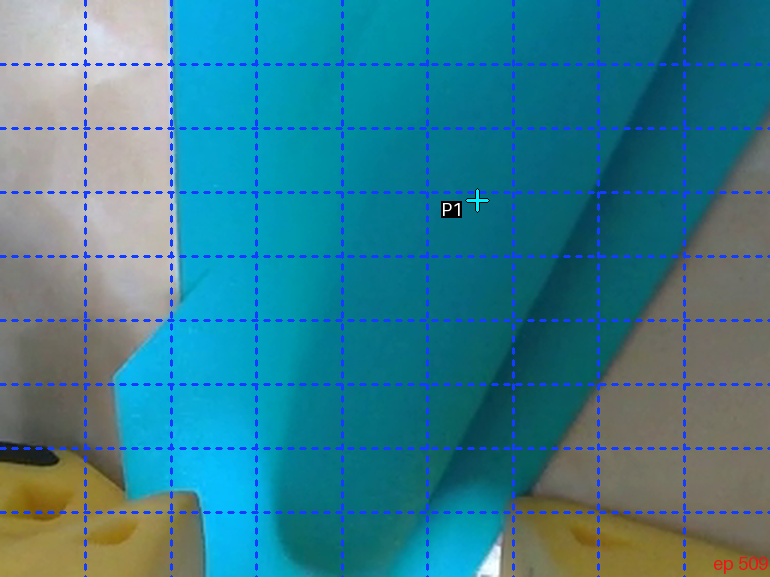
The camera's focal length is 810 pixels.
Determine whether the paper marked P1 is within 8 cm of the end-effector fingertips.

yes

